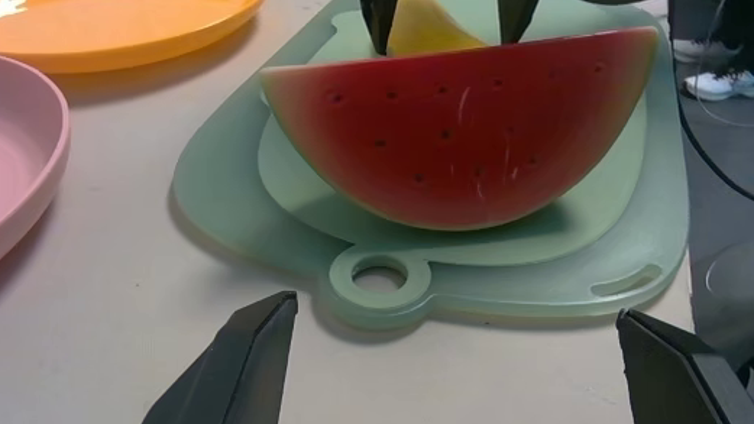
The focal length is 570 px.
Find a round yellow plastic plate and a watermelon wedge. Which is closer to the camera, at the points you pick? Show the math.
Round yellow plastic plate: at (57, 6), depth: about 36.1 cm
Watermelon wedge: at (459, 138), depth: about 18.9 cm
Compare the depths: 18.9 < 36.1
Closer: watermelon wedge
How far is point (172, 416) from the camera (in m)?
0.086
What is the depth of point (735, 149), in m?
1.770
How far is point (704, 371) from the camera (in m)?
0.094
